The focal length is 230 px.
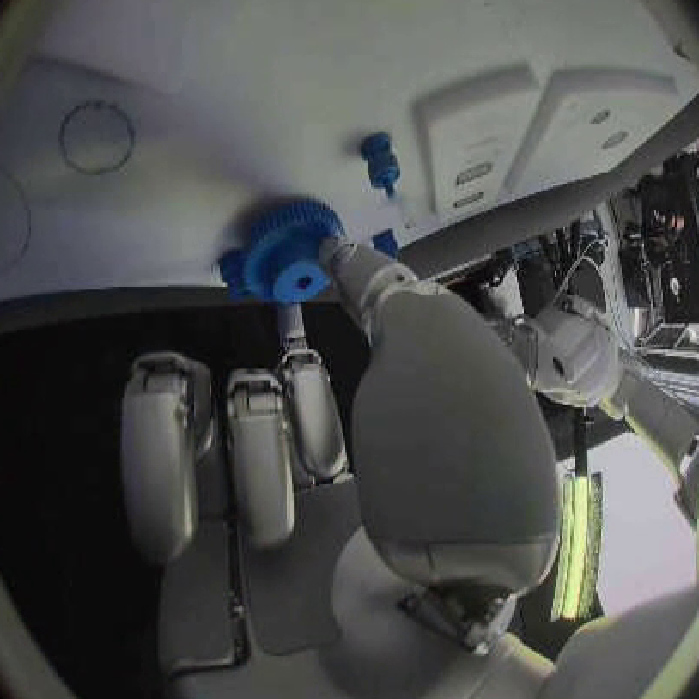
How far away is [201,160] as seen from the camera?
64 mm

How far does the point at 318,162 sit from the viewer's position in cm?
8.8

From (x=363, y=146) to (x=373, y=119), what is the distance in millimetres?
14

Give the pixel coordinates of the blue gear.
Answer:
(284, 251)

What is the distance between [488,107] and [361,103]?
5.7cm

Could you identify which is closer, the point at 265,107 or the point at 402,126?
the point at 265,107

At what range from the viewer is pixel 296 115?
6.2 centimetres

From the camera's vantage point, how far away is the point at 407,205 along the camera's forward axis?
148 millimetres

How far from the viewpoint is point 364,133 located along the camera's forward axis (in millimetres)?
78

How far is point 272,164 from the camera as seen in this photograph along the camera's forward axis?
81mm

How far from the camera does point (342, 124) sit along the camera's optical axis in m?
0.071

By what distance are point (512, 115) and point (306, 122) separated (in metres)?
0.095

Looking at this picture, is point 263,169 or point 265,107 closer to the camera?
point 265,107

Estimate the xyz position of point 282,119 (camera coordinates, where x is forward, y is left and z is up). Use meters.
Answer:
(0.062, 0.023, 0.062)

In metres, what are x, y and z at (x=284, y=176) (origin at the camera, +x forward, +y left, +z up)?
(0.091, 0.029, 0.062)

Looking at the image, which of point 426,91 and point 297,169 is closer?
point 426,91

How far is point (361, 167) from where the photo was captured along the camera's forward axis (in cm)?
10.0

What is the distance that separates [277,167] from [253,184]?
1.3 centimetres
